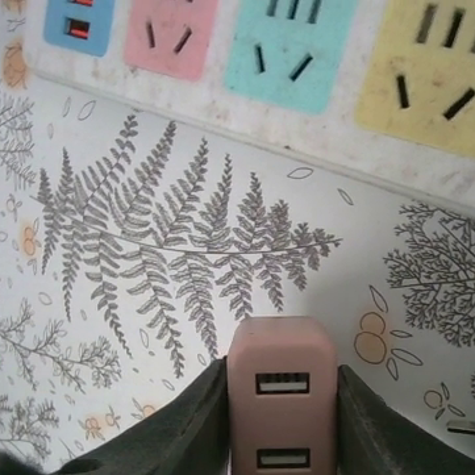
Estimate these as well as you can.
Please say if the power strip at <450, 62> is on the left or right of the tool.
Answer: right
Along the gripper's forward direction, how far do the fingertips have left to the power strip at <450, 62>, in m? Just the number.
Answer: 0.03
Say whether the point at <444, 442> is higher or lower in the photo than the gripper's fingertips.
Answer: lower
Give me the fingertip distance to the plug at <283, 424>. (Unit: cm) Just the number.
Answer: 3
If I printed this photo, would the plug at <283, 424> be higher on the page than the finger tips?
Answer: no
